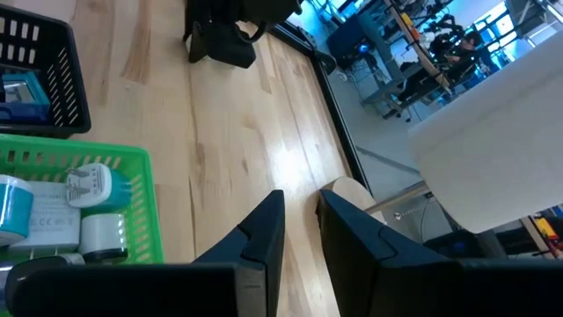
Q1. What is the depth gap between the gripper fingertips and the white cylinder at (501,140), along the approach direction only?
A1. 17.5 cm

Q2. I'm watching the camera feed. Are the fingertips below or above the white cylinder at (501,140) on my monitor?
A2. below

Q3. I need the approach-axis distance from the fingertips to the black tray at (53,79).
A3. 16.1 cm

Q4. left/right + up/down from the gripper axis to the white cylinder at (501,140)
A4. 21.0 cm to the right / 2.9 cm down

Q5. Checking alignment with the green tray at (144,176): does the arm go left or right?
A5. left

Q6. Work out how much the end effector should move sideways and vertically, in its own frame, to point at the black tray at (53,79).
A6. 21.0 cm to the left / 3.1 cm up

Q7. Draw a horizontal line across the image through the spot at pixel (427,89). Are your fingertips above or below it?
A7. below

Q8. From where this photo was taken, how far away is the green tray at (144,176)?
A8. 22.8 cm

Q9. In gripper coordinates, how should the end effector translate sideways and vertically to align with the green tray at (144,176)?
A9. 11.9 cm to the left / 3.9 cm down

